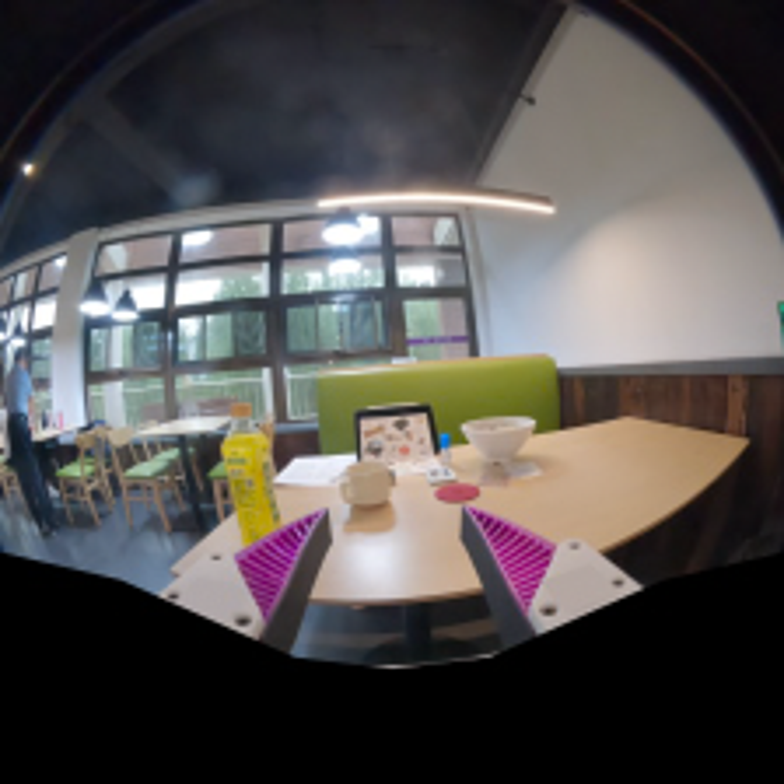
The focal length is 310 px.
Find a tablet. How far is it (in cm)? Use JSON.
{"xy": [400, 432], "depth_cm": 95.7}
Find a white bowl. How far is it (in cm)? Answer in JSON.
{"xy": [495, 439], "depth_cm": 71.2}
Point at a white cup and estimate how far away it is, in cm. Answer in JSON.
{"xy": [362, 484], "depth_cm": 54.1}
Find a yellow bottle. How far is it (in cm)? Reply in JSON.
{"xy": [246, 449], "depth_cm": 37.5}
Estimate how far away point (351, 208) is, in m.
3.205
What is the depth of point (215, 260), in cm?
293.9
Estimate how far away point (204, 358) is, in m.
3.030
